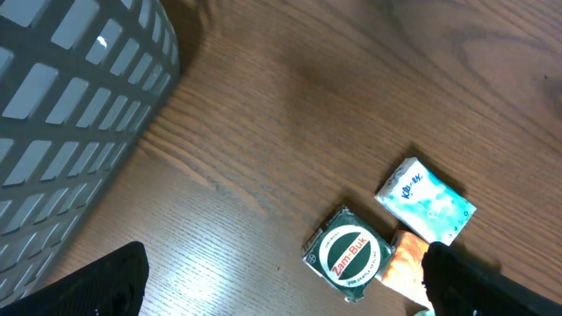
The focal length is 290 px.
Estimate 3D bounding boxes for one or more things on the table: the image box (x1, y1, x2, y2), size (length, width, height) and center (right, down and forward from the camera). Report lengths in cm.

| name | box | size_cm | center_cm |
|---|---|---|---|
| light blue small packet | [375, 157, 476, 245] | [7.7, 5.2, 3.3] | [13.3, 4.3, 27.2] |

